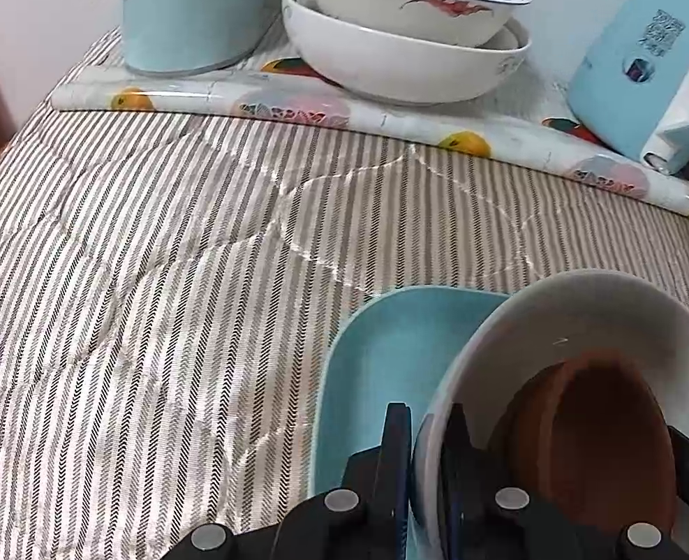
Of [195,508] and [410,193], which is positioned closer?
[195,508]

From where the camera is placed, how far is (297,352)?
0.667 feet

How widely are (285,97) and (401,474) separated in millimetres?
253

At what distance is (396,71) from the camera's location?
246mm

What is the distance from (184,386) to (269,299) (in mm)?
61

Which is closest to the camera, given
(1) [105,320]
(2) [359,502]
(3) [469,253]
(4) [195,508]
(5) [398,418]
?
(2) [359,502]

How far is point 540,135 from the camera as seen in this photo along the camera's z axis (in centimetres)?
28.4

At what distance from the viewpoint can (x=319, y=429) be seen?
5.80 inches

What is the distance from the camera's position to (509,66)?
25.3 cm

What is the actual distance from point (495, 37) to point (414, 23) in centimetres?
10.0

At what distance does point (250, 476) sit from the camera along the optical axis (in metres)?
0.171

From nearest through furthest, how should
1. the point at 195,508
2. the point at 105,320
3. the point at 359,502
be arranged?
the point at 359,502 → the point at 195,508 → the point at 105,320

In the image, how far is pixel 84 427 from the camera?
17.0cm

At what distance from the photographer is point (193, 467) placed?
0.170m

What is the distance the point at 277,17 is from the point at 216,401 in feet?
1.183

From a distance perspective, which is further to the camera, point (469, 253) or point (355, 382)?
point (469, 253)

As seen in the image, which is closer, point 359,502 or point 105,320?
point 359,502

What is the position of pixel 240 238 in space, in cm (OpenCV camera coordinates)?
(-5.8, -2.3, 23.4)

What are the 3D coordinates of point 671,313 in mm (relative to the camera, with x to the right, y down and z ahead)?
(113, 10, 117)

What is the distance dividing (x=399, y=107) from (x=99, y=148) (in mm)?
218

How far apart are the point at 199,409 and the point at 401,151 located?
0.206 metres

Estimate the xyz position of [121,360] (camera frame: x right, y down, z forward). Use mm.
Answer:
(-113, 37, 191)

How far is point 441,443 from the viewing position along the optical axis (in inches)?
3.73
